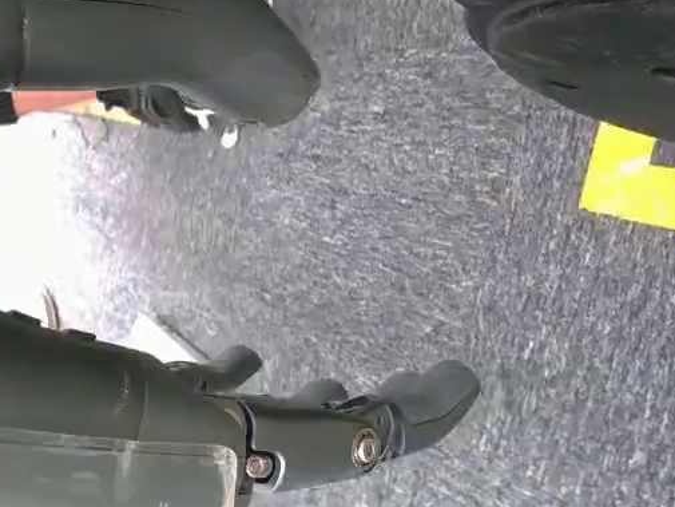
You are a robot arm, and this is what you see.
Report the depth value at the point at <400, 165>. Answer in a sentence.
It's about 0.78 m away.
At which pixel can you see the carpeted floor, and how far away, in metres?
<503, 258>, 0.68 m
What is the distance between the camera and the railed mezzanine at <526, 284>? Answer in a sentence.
This image doesn't seem to have a railed mezzanine in it.
